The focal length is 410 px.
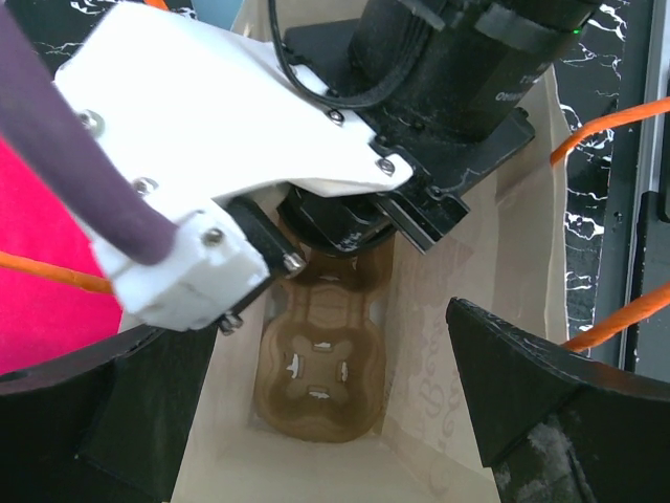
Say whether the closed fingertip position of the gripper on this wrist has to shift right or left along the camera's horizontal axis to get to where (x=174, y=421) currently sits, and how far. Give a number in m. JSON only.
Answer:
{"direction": "left", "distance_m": 0.043}

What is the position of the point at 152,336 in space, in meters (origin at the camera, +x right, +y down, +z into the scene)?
(-0.045, 0.020, 0.100)

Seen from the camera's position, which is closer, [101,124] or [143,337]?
[101,124]

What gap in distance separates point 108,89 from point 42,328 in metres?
0.319

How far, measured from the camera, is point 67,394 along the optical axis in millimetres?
67

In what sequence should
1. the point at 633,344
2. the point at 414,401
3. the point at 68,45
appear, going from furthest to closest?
1. the point at 68,45
2. the point at 633,344
3. the point at 414,401

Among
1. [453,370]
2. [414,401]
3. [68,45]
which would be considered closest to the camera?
[453,370]

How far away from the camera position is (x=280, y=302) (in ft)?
1.251

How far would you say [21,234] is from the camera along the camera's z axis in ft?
1.110

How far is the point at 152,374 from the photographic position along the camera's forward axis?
0.099m

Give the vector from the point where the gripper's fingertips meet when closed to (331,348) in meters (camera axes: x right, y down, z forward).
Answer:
(-0.003, 0.067, 0.231)

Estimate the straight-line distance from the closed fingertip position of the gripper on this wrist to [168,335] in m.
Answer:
0.060

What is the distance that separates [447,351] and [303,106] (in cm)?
16.0

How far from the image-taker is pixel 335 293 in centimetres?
35.2

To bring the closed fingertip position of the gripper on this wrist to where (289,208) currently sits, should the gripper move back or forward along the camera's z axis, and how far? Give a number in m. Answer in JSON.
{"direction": "forward", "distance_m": 0.096}

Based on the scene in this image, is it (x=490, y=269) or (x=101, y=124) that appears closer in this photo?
(x=101, y=124)

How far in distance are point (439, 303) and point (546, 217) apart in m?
0.105

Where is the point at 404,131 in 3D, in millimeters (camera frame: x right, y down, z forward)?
(20, -36, 119)

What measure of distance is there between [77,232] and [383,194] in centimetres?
32.3

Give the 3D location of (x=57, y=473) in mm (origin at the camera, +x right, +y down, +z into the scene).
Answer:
(-46, 36, 67)

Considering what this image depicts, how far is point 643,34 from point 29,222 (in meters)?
0.689

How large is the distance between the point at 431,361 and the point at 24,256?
0.332 m

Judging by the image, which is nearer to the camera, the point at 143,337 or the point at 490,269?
the point at 143,337

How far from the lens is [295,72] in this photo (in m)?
0.114

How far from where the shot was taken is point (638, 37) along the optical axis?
48.6 centimetres

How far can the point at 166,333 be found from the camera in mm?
107

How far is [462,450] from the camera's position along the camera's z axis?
188 millimetres
